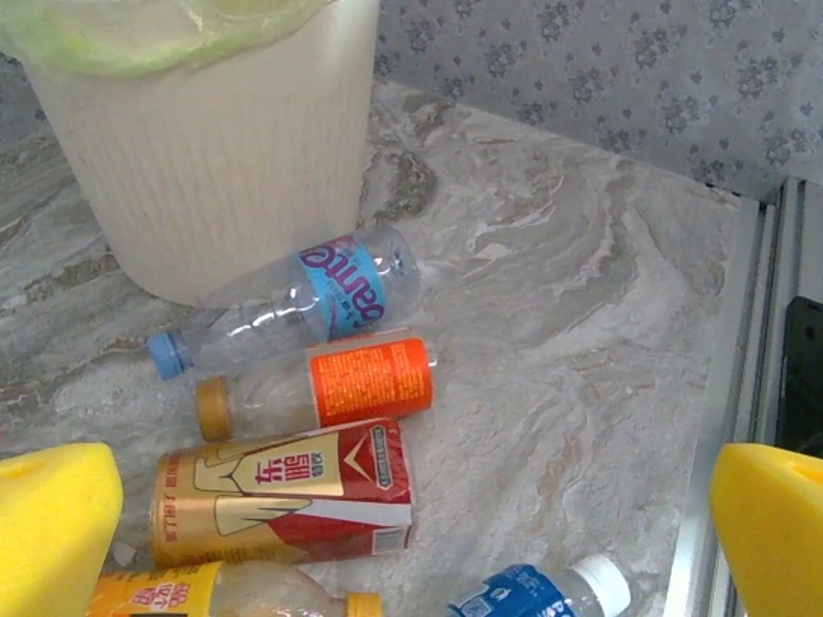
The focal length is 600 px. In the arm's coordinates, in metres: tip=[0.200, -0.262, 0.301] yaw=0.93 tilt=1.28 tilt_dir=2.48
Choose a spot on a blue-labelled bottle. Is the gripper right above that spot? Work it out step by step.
Blue-labelled bottle: pixel (322, 291)
Spot straight below the gripper: below the image
Error right in the image ≈ -0.051 m
Error up in the image ≈ 0.245 m
Image right, in the arm's axes = (cos(yaw), sin(yaw)) = (cos(0.93), sin(0.93)) = (0.598, 0.802)
Image up, in the arm's axes = (-sin(yaw), cos(yaw)) = (-0.802, 0.598)
Move = error right × image right + error up × image up = -0.051 × (0.598, 0.802) + 0.245 × (-0.802, 0.598) = (-0.227, 0.106) m
Target = tip + move = (0.200, -0.262) + (-0.227, 0.106) = (-0.027, -0.156) m
Length of the move = √((-0.227)² + 0.106²) = 0.251 m
Lined up (within 0.02 m)? 0.251 ≥ 0.02, so no
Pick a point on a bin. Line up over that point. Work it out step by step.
Bin: pixel (217, 148)
Spot straight below the gripper: below the image
Error right in the image ≈ -0.112 m
Error up in the image ≈ 0.264 m
Image right, in the arm's axes = (cos(yaw), sin(yaw)) = (cos(0.93), sin(0.93)) = (0.598, 0.802)
Image up, in the arm's axes = (-sin(yaw), cos(yaw)) = (-0.802, 0.598)
Move = error right × image right + error up × image up = -0.112 × (0.598, 0.802) + 0.264 × (-0.802, 0.598) = (-0.279, 0.068) m
Target = tip + move = (0.200, -0.262) + (-0.279, 0.068) = (-0.079, -0.194) m
Length of the move = √((-0.279)² + 0.068²) = 0.287 m
Lined up already (within 0.02 m)? 0.287 ≥ 0.02, so no
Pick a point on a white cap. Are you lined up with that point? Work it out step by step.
White cap: pixel (605, 585)
Spot straight below the gripper: below the image
Error right in the image ≈ 0.113 m
Error up in the image ≈ 0.066 m
Image right, in the arm's axes = (cos(yaw), sin(yaw)) = (cos(0.93), sin(0.93)) = (0.598, 0.802)
Image up, in the arm's axes = (-sin(yaw), cos(yaw)) = (-0.802, 0.598)
Move = error right × image right + error up × image up = 0.113 × (0.598, 0.802) + 0.066 × (-0.802, 0.598) = (0.015, 0.130) m
Target = tip + move = (0.200, -0.262) + (0.015, 0.130) = (0.215, -0.132) m
Length of the move = √(0.015² + 0.130²) = 0.131 m
Lined up (within 0.02 m)? 0.131 ≥ 0.02, so no
